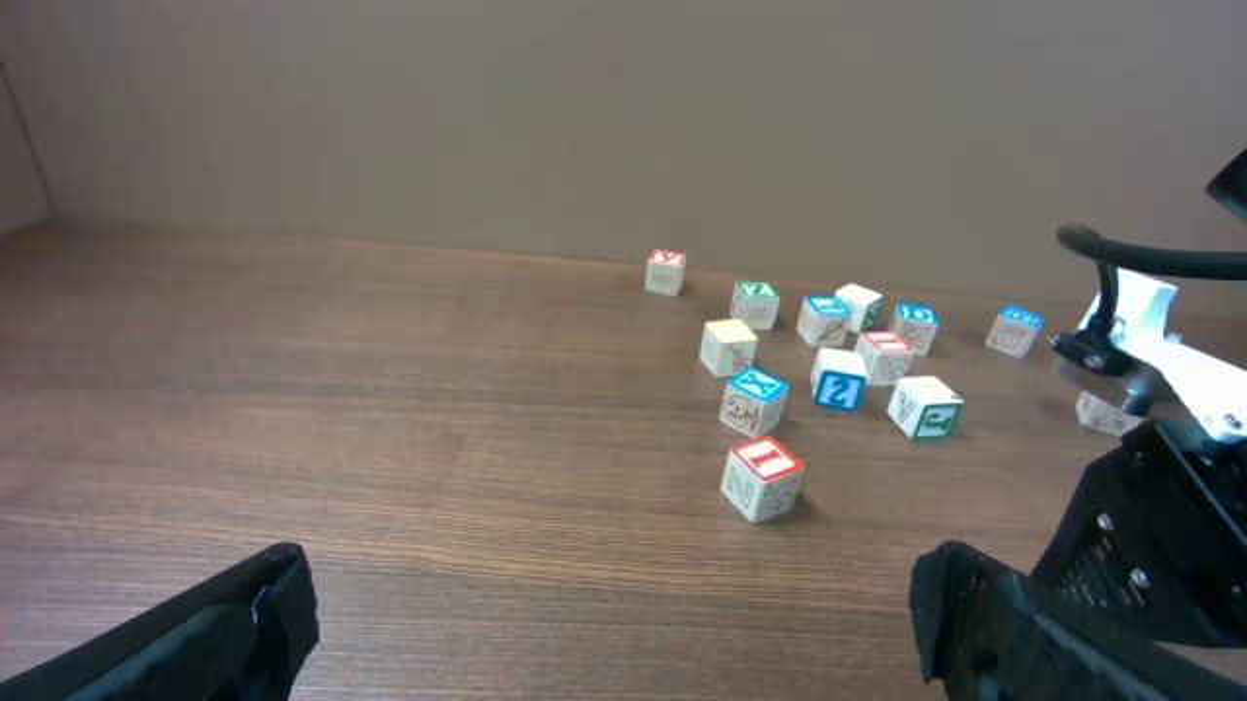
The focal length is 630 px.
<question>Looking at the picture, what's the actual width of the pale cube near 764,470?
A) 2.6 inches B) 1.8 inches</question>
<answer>B</answer>
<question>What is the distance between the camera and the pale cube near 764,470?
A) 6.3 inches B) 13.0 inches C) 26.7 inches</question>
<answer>B</answer>
